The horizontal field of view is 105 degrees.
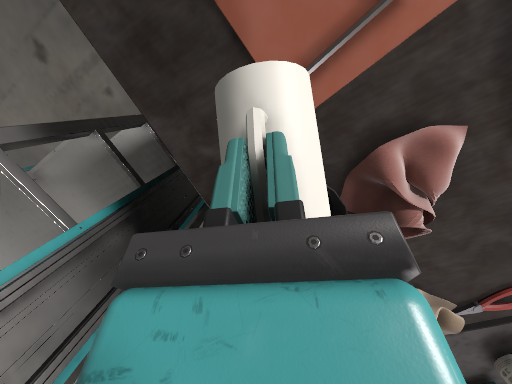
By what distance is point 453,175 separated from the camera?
0.309 metres

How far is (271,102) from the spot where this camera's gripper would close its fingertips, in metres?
0.057

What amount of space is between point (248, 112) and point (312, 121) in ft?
0.254

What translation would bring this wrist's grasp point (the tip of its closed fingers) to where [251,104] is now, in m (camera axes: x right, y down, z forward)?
(-0.007, -0.049, 0.030)

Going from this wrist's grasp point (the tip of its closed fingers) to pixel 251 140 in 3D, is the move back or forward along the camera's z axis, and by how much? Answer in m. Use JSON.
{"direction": "back", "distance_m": 0.017}

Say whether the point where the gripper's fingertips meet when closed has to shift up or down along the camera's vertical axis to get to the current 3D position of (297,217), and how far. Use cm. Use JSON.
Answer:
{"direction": "down", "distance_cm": 3.2}

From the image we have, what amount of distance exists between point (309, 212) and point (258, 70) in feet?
0.398

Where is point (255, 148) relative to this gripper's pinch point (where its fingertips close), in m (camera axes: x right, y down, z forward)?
(-0.003, -0.002, -0.020)

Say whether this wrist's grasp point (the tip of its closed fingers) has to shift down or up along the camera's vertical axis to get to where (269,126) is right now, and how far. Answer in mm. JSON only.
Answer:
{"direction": "up", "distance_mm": 30}

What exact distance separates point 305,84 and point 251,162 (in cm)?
10.9

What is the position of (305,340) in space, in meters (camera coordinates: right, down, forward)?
(0.012, 0.035, 0.047)

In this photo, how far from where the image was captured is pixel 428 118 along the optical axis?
0.281 metres

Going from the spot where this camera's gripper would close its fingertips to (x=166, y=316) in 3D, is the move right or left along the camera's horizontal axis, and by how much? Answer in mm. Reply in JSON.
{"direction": "left", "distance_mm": 29}

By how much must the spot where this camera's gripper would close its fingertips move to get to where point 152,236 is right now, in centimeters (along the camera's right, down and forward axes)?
(-4.3, 3.9, -5.4)

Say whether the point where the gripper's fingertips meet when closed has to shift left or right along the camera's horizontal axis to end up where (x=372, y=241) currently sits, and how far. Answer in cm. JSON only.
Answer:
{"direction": "right", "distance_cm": 3.1}

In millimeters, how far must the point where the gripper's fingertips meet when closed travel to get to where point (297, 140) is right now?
48

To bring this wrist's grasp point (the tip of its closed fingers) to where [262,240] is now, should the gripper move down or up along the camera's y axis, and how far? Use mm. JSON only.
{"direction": "down", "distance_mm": 38}

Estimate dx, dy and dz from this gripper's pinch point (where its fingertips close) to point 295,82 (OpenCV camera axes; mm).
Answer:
(30, -69, 34)

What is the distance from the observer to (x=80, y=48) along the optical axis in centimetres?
112.9

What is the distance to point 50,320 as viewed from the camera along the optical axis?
14.60 inches
